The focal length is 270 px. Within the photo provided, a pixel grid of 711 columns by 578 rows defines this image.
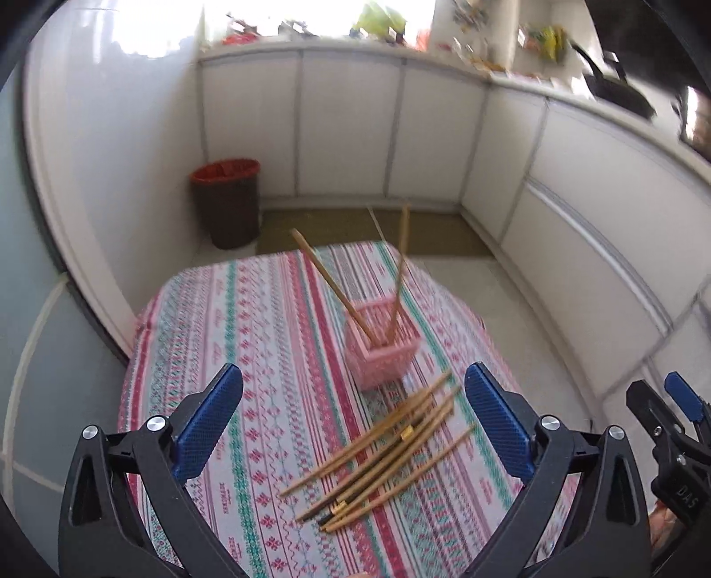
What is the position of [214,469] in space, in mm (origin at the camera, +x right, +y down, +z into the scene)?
(-170, 216, 248)

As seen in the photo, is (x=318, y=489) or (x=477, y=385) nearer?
(x=477, y=385)

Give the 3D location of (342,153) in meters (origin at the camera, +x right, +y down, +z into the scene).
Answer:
(-0.055, -0.576, 1.049)

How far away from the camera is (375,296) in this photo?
490 mm

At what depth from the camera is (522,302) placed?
0.92m

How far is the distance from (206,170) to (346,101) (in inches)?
23.76

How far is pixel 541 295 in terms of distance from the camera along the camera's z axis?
2.605 feet

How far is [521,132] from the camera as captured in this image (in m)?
0.76

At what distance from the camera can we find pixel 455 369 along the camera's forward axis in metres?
0.39

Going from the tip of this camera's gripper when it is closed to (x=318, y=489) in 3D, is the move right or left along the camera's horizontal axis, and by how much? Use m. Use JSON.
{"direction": "left", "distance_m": 0.042}

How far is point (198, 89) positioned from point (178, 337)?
0.96 meters

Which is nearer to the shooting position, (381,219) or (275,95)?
(275,95)

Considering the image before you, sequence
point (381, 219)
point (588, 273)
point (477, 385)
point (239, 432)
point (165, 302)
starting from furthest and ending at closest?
point (381, 219) > point (588, 273) > point (165, 302) > point (239, 432) > point (477, 385)

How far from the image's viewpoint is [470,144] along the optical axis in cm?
106.4

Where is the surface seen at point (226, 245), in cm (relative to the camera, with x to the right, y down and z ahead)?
(-49.3, -17.6, 96.3)

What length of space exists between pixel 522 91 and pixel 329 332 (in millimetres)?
1090

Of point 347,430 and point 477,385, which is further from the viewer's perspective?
point 347,430

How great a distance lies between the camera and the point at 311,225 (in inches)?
44.52

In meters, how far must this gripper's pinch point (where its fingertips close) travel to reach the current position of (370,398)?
0.24

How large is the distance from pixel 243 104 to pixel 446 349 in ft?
3.53

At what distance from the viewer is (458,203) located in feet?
4.27

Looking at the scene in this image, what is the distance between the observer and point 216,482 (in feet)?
0.78

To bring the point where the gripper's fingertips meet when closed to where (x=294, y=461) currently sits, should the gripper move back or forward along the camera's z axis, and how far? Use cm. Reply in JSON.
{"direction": "forward", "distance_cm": 14.5}

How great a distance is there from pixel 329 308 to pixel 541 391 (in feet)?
2.23

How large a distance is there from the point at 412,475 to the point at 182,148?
1.06m

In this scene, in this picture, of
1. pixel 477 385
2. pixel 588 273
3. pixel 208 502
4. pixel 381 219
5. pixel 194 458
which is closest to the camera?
pixel 194 458

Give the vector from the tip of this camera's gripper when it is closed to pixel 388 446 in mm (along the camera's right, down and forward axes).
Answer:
(41, 156, 167)
